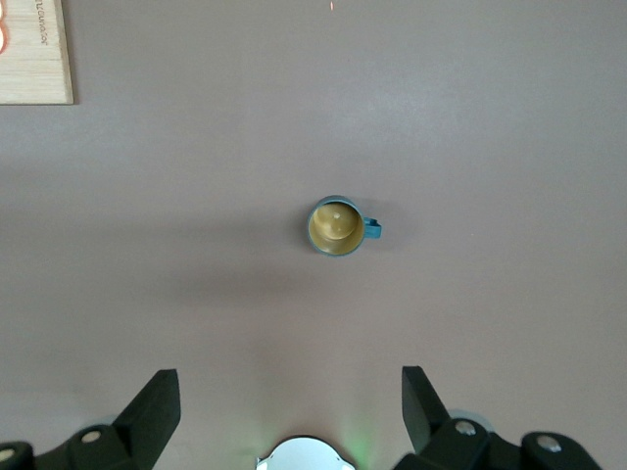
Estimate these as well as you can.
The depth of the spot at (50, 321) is 699 mm.
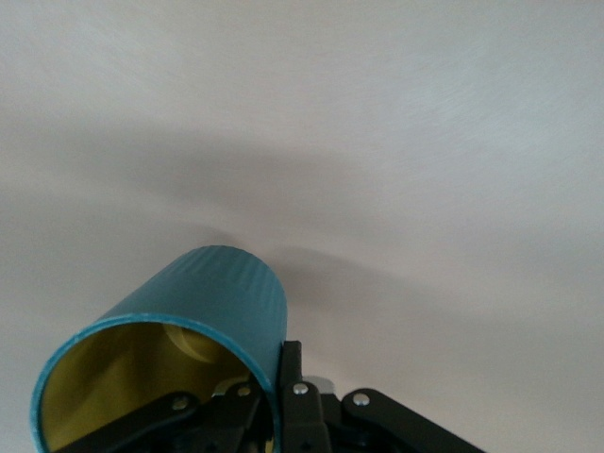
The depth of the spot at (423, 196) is 242 mm.
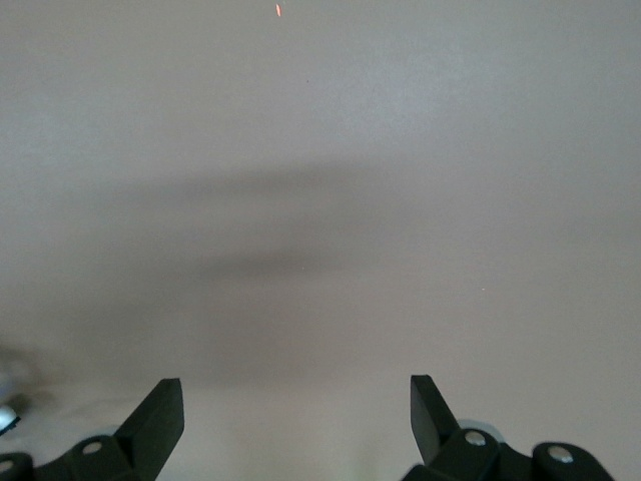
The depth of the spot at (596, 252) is 479 mm.
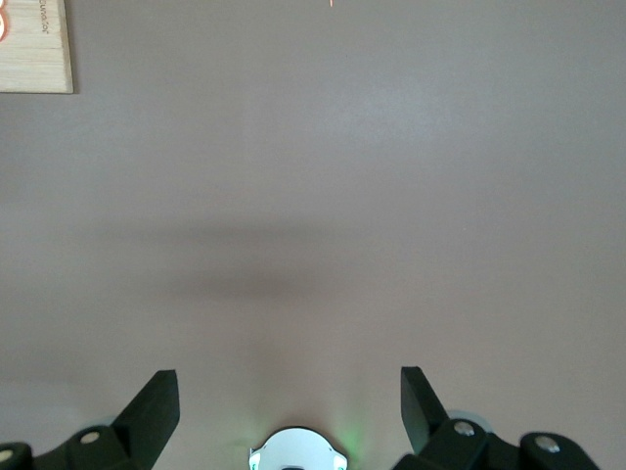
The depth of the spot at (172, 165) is 634 mm.
